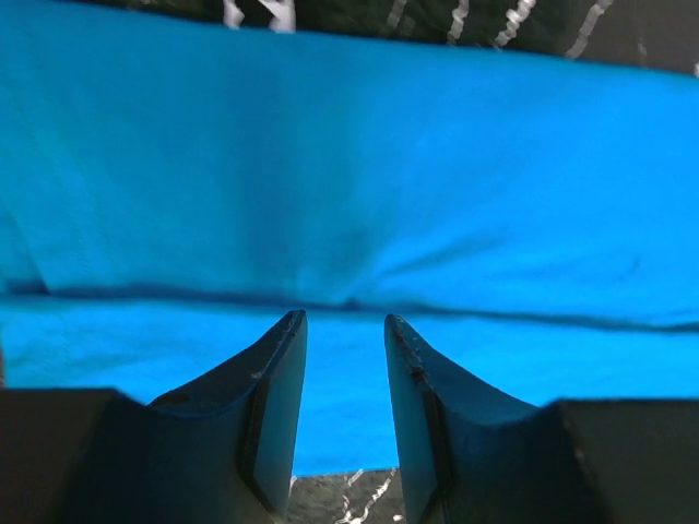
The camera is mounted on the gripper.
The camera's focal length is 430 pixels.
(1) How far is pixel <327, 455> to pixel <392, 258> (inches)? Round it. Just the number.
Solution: 5
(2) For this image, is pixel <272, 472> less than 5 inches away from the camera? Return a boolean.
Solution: True
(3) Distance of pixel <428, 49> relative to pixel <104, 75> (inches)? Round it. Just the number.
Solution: 4
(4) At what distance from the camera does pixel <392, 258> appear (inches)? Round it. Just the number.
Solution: 6
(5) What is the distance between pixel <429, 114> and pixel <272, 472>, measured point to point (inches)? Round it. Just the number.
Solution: 4
